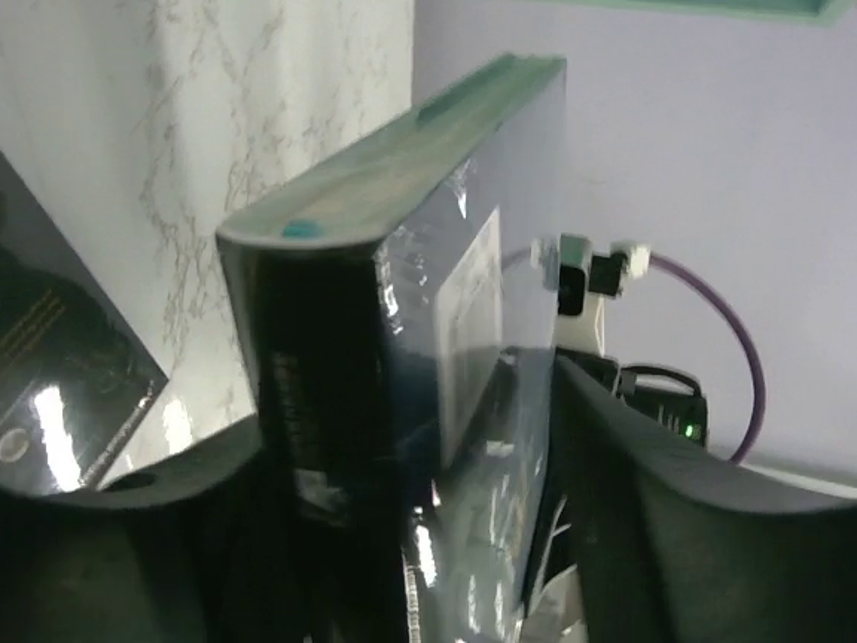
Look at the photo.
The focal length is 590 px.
Operator: What's the along-axis gap between the gripper tips and the cover seen at (61, 381)?
A: 2.1 inches B: 1.0 inches
Robot: A
Operator: How far apart are the fingertips and the plastic-wrapped navy book seen at (392, 277)?
A: 6.0 inches B: 1.9 inches C: 3.4 inches D: 10.5 inches
Robot: C
Operator: how much to nudge the hand left or right for the cover seen at (61, 381)
A: left by 6.8 inches B: right by 6.8 inches
Robot: A
